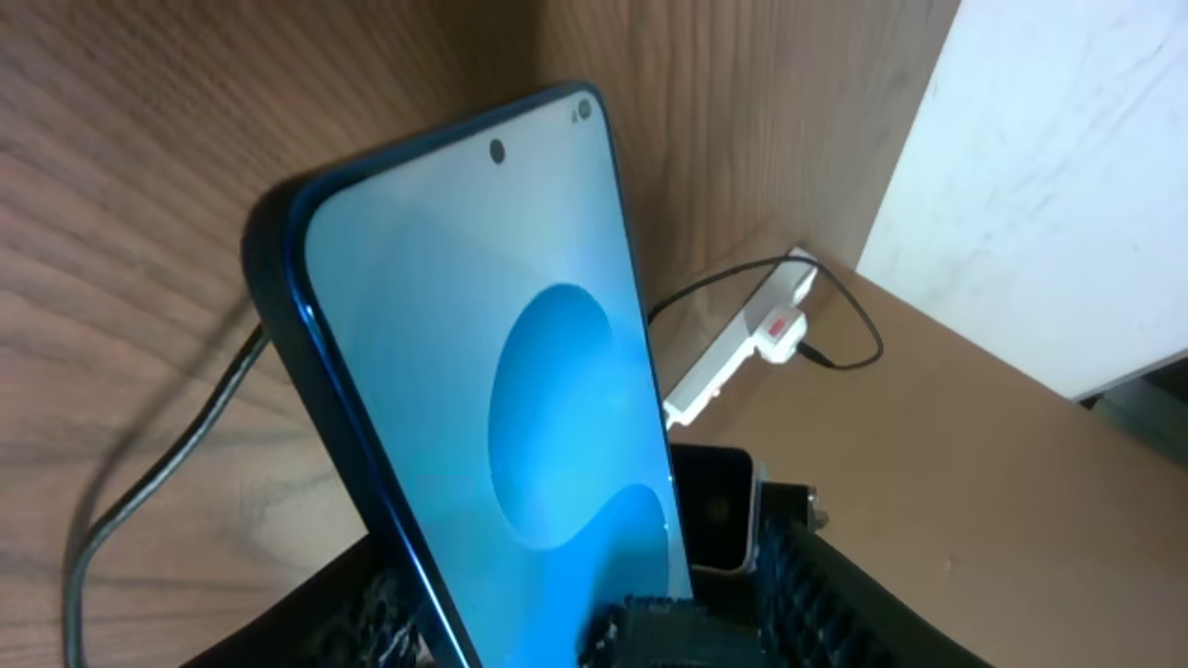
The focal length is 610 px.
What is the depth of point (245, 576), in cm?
24.7
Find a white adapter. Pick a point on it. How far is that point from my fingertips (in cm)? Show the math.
Where the fingertips would meet: pixel (592, 548), depth ≈ 9.5 cm
White adapter: pixel (769, 325), depth ≈ 55.8 cm
Forward = object depth - fingertip depth = 55.8 - 9.5 = 46.3 cm
Right of the fingertips ≈ 15.9 cm
Down from the fingertips ≈ -4.2 cm
Straight-line distance = sqrt(forward^2 + right^2 + down^2) = sqrt(46.3^2 + 15.9^2 + (-4.2)^2) = 49.1 cm
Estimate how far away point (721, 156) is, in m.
0.34
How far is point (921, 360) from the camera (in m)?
0.95
